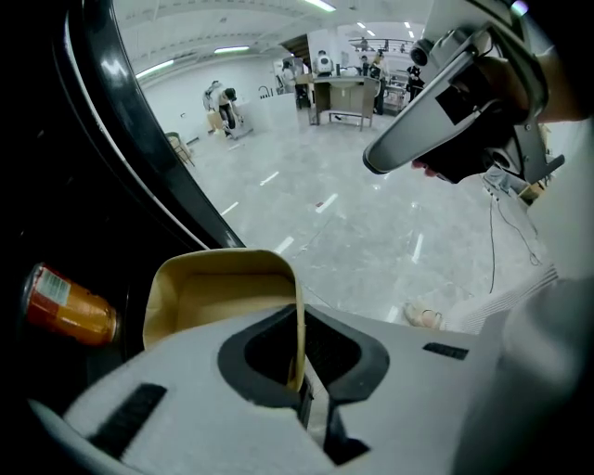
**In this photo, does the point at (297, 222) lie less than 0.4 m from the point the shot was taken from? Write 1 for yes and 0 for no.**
0

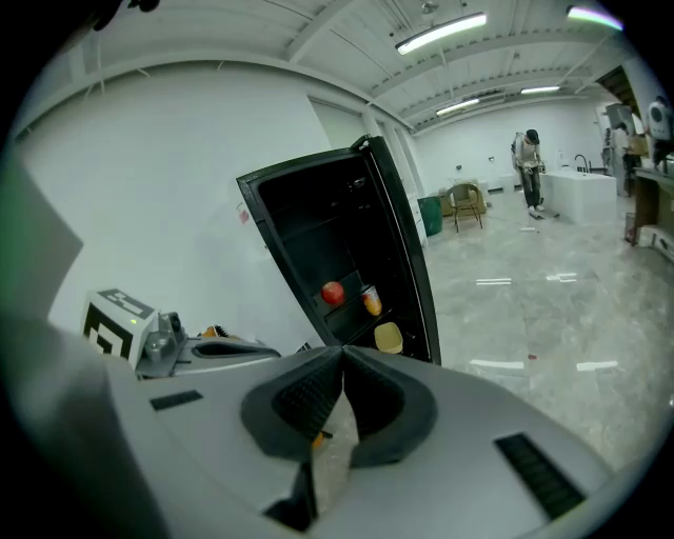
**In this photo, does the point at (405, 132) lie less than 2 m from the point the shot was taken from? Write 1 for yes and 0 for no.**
0

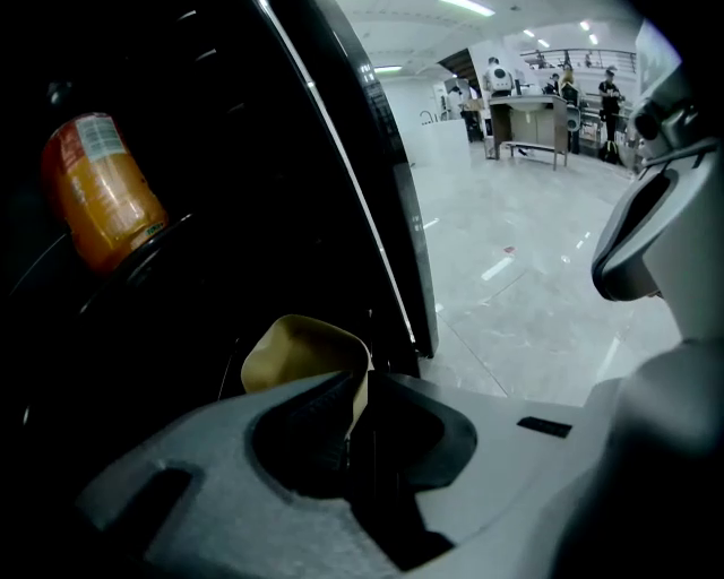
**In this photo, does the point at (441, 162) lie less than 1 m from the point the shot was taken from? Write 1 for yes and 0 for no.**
0

